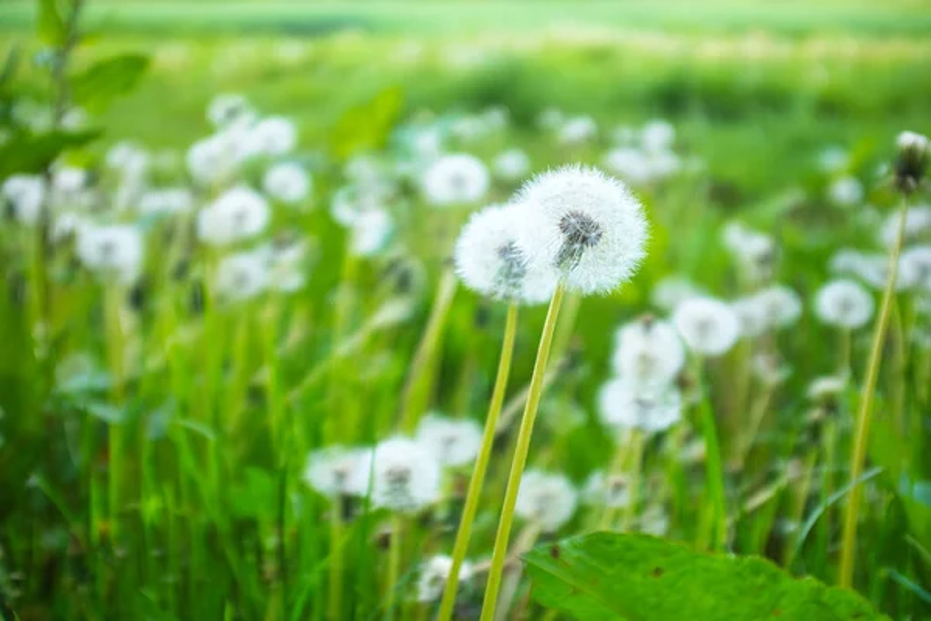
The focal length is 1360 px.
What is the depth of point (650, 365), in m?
0.57
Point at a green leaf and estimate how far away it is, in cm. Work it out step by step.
Pixel: (107, 79)
Edges: (75, 98), (148, 58)
Size in pixels = √((148 - 75)² + (98 - 58)²) = 83 px
Physical size ≈ 4.3 cm
Depth = focal length × physical size / size in pixels = 1360 × 4.3 / 83 = 70.5 cm
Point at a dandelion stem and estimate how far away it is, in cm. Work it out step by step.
Pixel: (866, 410)
Edges: (841, 584), (903, 202)
Size in pixels = √((903 - 841)² + (584 - 202)²) = 387 px
Physical size ≈ 13.5 cm
Depth = focal length × physical size / size in pixels = 1360 × 13.5 / 387 = 47.4 cm
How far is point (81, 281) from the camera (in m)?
0.83
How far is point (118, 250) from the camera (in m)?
0.73
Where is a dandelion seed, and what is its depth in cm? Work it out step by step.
Pixel: (582, 228)
Edges: (528, 182), (633, 270)
Size in pixels = √((633 - 528)² + (270 - 182)²) = 137 px
Physical size ≈ 4.1 cm
Depth = focal length × physical size / size in pixels = 1360 × 4.1 / 137 = 40.7 cm
